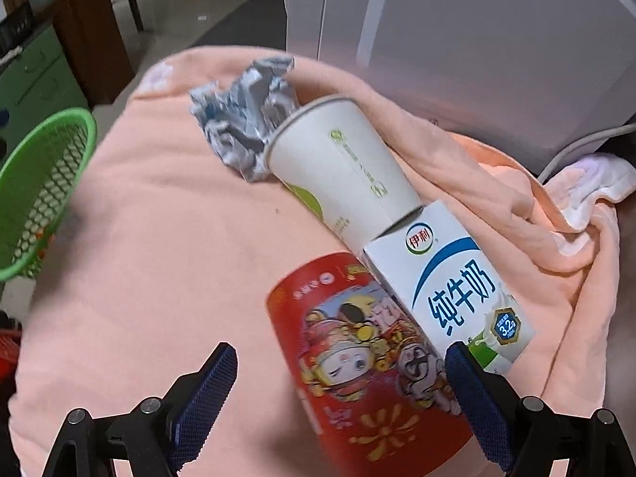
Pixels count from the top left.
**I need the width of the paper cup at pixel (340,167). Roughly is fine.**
6 cm

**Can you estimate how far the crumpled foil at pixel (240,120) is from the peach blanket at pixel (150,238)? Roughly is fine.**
10 cm

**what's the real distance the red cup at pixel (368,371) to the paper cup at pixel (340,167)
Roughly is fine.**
10 cm

